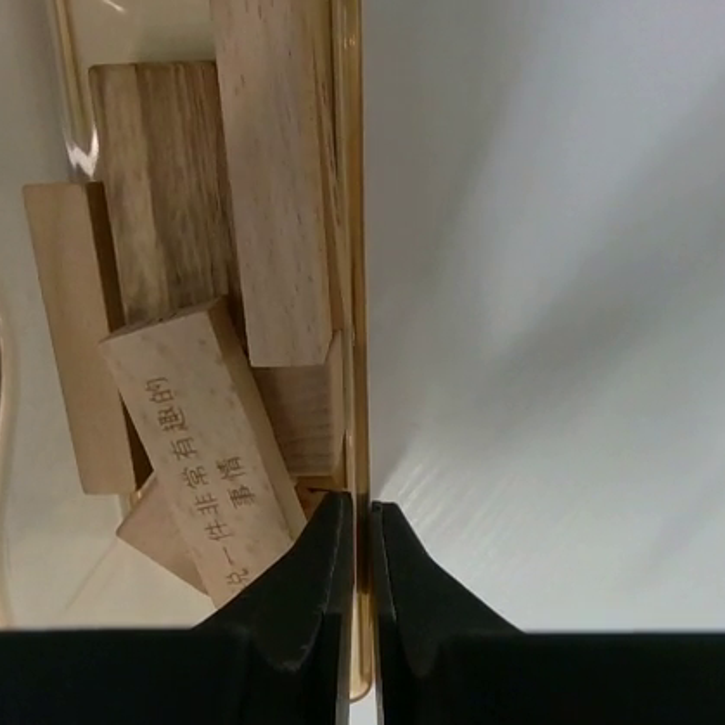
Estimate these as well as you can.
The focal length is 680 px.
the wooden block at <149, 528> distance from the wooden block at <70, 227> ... 0.070 m
